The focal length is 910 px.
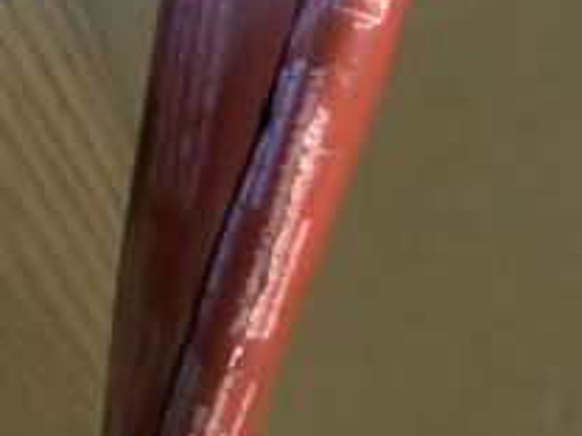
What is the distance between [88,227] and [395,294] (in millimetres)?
119

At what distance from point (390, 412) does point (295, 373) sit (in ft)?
0.13

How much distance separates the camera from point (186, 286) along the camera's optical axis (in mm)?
84

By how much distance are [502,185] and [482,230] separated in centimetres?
1.9

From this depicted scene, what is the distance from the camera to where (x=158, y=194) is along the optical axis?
0.09 meters

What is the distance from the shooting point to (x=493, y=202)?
0.869ft

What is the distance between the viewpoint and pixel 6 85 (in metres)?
0.18

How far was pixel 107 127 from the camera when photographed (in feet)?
0.75

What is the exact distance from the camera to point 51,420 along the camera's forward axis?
0.671 feet

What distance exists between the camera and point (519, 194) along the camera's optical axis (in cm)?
26.0

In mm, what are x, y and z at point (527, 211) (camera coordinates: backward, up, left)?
(-264, 2, -65)

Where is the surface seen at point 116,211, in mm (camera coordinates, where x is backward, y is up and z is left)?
(-234, 2, 46)

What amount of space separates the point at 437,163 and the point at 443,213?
0.02m

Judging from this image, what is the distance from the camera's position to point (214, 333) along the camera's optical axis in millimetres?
83

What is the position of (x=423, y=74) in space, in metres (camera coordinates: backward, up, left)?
(-0.236, 0.037, -0.033)

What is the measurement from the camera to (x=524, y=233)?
0.27 metres
